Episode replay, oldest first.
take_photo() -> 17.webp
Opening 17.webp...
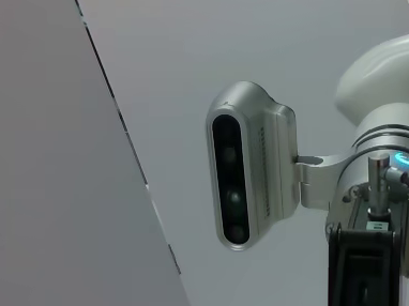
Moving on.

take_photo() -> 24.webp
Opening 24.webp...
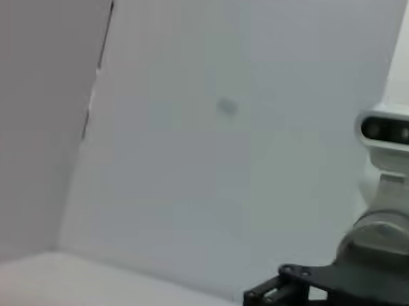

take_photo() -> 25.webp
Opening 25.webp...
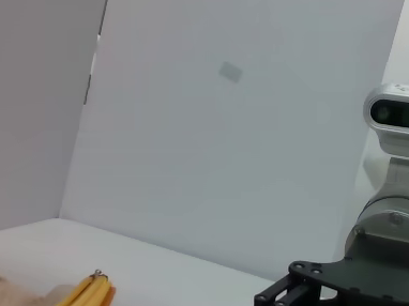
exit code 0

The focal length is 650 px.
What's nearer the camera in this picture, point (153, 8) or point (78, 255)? point (78, 255)
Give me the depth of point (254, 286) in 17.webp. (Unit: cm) 88.2
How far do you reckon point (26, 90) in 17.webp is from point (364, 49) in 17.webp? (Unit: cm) 39.8
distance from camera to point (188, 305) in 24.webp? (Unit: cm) 84.7
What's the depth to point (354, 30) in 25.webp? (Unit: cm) 86.3
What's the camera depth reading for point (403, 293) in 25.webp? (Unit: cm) 36.1
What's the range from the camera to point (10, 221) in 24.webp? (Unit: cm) 85.3
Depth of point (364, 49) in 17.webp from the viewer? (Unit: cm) 79.6
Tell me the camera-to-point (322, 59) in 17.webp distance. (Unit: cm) 81.6
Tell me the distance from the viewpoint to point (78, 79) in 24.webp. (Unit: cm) 93.1
